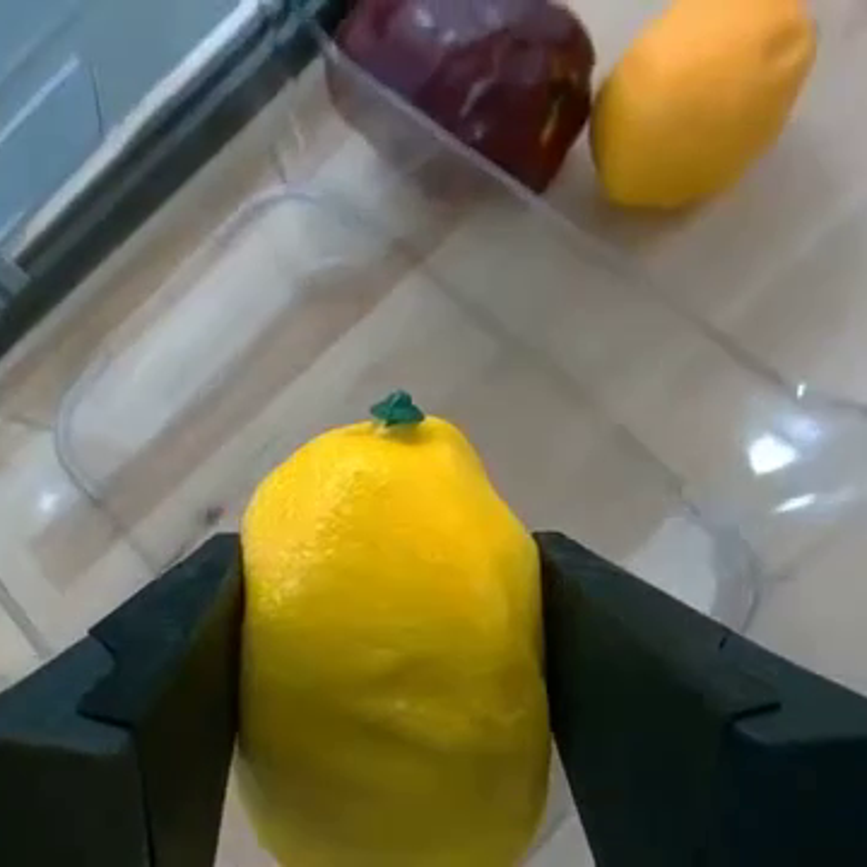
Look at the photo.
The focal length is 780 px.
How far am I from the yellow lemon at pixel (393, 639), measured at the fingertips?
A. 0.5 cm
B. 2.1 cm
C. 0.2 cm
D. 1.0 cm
B
